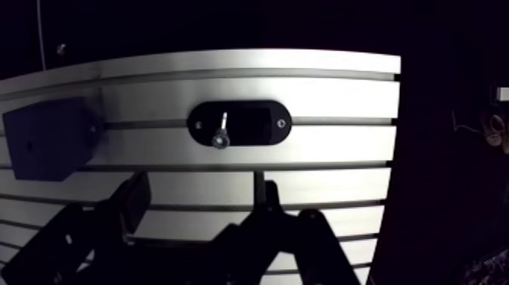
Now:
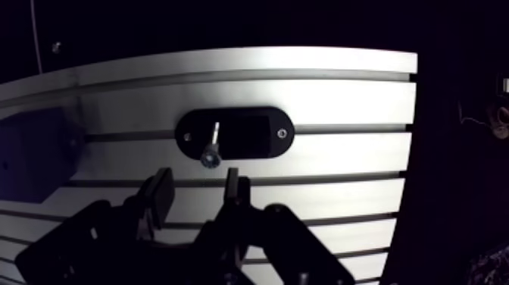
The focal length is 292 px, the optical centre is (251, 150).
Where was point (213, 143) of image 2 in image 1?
[223, 128]
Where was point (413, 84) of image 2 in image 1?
[397, 83]
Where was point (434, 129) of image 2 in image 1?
[428, 136]
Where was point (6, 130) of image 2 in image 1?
[34, 113]
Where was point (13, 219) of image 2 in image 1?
[25, 204]
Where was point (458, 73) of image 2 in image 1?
[452, 81]
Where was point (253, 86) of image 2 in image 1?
[256, 82]
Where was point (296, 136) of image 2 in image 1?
[293, 127]
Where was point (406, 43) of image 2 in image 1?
[401, 52]
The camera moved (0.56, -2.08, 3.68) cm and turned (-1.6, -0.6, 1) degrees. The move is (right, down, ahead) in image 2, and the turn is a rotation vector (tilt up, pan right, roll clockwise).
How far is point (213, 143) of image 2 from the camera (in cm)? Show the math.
Match in image 1: (223, 128)
Lens distortion: small
With the camera's turn undone = (223, 128) rotated by (1.6, 0.6, -1) degrees = (226, 120)
Disparity in y = 120 - 143 = -23 px
Pixels from centre = 120 - 150 = -30 px
Depth = (focal length * move down - pixels from centre * move ahead) / disparity = (292 * (-2.08) - (-30) * 3.68) / (-23) = (-607.36 - (-110.4)) / (-23) = -496.96 / (-23) = 21.6 cm
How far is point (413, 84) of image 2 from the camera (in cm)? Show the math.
Match in image 1: (397, 83)
Lens distortion: too large to triangulate
Depth by eye: about 24.4 cm
